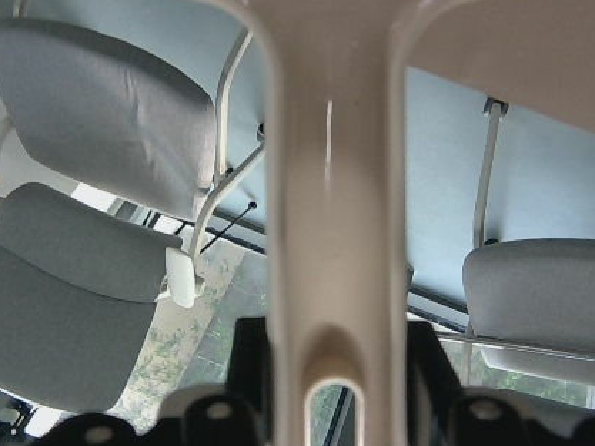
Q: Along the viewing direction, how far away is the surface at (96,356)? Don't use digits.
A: One hundred forty-six centimetres
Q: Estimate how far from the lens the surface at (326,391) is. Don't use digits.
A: Fifteen centimetres
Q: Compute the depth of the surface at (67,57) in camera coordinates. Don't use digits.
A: One hundred eighteen centimetres
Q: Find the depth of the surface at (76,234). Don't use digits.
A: One hundred forty-eight centimetres
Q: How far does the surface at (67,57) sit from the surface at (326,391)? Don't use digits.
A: One hundred sixteen centimetres
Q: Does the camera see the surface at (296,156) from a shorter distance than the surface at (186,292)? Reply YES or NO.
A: YES
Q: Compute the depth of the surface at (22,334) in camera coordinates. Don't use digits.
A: One hundred forty-three centimetres
